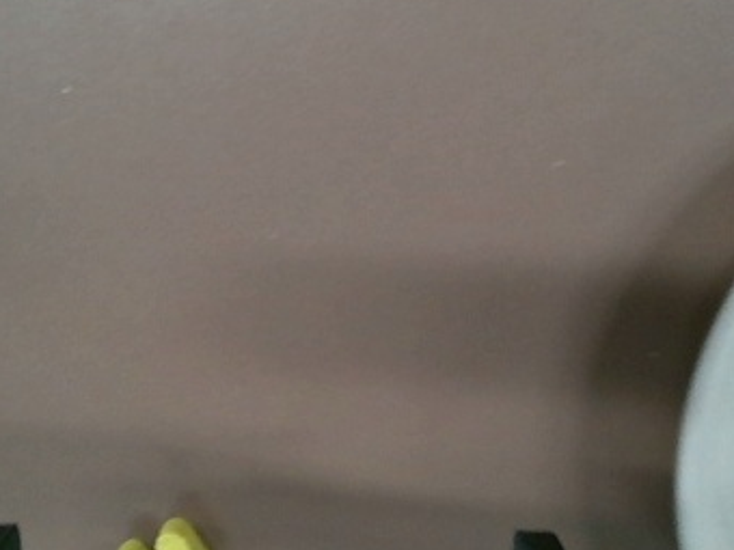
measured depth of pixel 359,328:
0.222 m
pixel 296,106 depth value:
0.211 m
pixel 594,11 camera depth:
0.206 m
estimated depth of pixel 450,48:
0.208 m
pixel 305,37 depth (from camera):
0.208 m
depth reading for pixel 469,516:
0.232 m
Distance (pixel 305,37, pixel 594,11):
0.072 m
